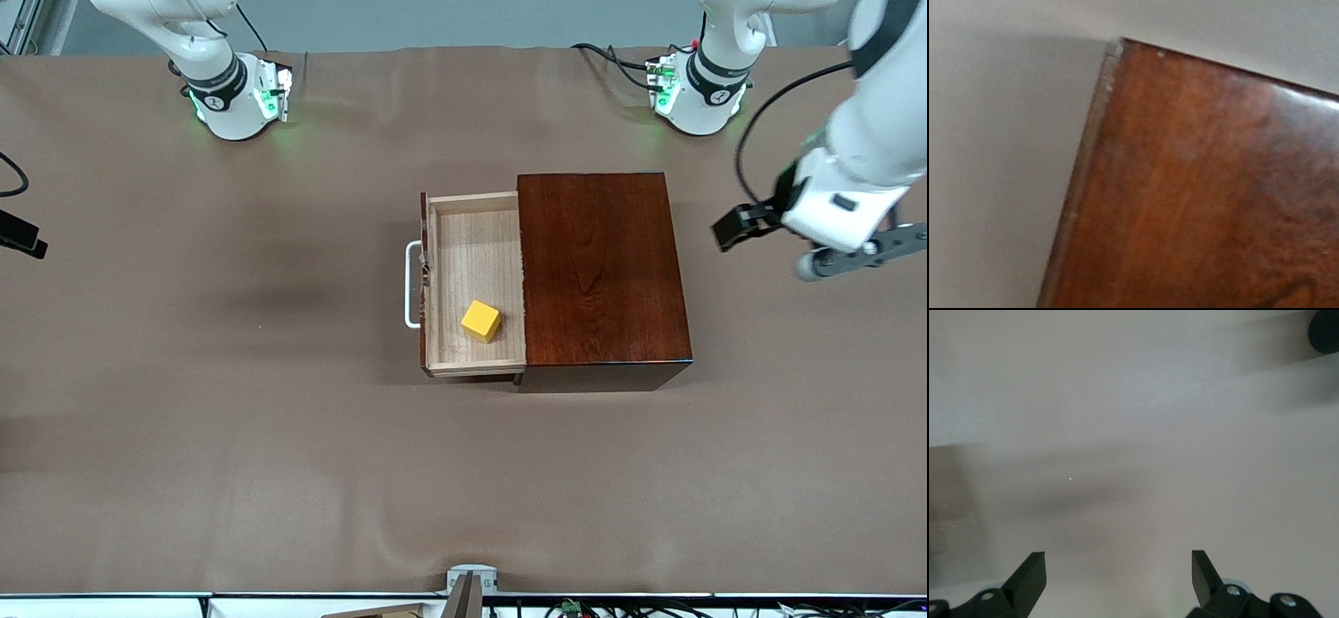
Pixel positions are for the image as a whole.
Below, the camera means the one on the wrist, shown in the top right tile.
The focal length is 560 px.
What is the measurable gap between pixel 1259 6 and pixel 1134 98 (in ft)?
0.85

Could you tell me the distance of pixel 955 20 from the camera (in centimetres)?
52.7

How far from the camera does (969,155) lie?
55.1 centimetres

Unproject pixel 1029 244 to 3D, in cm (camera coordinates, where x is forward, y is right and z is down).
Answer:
(57.3, -11.0, 9.5)

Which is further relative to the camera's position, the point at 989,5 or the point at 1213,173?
the point at 989,5

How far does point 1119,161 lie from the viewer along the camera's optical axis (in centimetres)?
34.7

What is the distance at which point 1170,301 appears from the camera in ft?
1.20

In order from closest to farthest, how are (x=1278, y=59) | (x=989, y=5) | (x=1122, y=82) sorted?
(x=1122, y=82) → (x=989, y=5) → (x=1278, y=59)

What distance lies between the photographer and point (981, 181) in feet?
1.83

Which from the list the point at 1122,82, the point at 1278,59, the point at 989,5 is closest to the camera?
the point at 1122,82

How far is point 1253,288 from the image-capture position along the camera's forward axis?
369 millimetres

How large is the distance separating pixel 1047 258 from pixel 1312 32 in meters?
0.34

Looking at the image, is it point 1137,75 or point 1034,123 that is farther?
point 1034,123

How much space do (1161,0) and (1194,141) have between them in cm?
23.6

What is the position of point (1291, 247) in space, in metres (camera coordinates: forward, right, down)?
(0.366, 0.098, 0.060)

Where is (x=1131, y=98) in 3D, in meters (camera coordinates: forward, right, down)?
(0.342, -0.002, -0.033)

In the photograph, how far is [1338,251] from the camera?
1.210 feet

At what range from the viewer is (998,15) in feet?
1.74

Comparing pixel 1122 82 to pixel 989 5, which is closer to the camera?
pixel 1122 82

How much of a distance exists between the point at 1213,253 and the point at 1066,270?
0.10 metres

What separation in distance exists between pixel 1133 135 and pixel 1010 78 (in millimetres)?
239

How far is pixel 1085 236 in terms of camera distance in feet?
1.16

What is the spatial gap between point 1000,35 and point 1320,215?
33.6 cm
